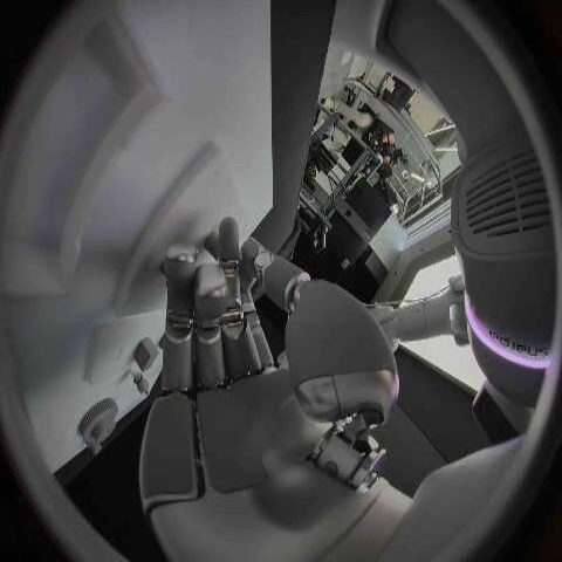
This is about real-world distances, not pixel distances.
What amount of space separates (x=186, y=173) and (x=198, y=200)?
0.077 ft

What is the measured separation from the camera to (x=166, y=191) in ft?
0.23

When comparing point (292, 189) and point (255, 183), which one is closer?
point (255, 183)

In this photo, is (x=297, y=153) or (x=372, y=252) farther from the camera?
(x=372, y=252)

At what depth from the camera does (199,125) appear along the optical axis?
0.198 feet

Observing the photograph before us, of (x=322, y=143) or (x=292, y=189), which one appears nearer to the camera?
(x=292, y=189)

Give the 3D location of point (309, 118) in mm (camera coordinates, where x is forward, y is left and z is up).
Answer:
(148, -38, 154)

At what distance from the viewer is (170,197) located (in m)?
0.07

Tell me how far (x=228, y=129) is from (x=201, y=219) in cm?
5.9

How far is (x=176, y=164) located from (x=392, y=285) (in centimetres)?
334.7

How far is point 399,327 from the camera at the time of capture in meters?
0.39

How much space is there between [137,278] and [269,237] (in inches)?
12.17

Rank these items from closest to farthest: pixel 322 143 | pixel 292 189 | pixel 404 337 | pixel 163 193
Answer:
pixel 163 193 < pixel 292 189 < pixel 404 337 < pixel 322 143

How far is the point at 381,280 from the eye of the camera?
112.70 inches

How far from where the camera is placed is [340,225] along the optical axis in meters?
1.10

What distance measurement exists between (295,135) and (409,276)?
3.10 m

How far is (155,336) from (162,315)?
29 mm

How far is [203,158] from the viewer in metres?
0.08

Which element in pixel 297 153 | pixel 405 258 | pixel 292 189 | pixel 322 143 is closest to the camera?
pixel 297 153

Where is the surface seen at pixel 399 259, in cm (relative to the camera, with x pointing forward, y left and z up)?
(276.6, -262.0, 36.4)

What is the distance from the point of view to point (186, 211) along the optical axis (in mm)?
92

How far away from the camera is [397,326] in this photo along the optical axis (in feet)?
1.29

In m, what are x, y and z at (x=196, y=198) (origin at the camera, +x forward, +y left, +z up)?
(0.093, 0.055, 0.045)
